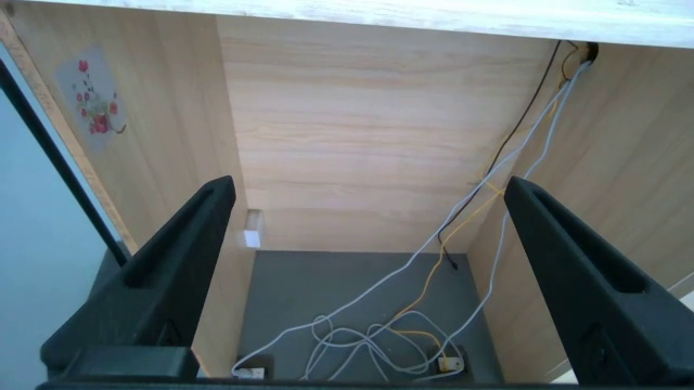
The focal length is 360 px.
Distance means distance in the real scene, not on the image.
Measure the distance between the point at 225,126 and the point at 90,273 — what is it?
0.727 metres

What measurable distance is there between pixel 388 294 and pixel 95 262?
902 millimetres

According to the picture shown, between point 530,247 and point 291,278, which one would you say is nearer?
point 530,247

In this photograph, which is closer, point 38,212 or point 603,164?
point 603,164

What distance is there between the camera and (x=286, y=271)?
1.146 meters

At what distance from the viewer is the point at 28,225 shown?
1.016m

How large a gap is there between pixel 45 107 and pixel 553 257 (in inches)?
14.78

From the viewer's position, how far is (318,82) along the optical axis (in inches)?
30.80

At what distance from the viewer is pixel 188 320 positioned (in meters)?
0.098

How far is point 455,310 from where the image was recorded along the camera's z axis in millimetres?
1119

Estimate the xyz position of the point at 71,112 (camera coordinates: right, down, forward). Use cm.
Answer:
(-23.6, -8.2, 31.1)

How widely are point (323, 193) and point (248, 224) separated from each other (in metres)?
0.223

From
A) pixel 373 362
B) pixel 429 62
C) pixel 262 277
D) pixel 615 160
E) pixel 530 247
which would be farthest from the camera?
pixel 262 277

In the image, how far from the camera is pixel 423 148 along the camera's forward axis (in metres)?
0.923

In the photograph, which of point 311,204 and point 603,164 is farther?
point 311,204

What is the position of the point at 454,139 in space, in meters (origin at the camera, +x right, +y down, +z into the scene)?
(0.259, -0.167, 0.905)

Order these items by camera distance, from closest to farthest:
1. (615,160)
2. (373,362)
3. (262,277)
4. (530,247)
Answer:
(530,247) → (615,160) → (373,362) → (262,277)

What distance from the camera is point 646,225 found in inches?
24.29

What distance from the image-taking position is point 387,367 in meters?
1.002

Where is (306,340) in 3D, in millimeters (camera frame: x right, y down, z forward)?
(-120, 370, 1026)

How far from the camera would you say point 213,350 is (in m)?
0.759

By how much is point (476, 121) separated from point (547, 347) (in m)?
0.545

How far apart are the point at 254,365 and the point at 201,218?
0.986 m
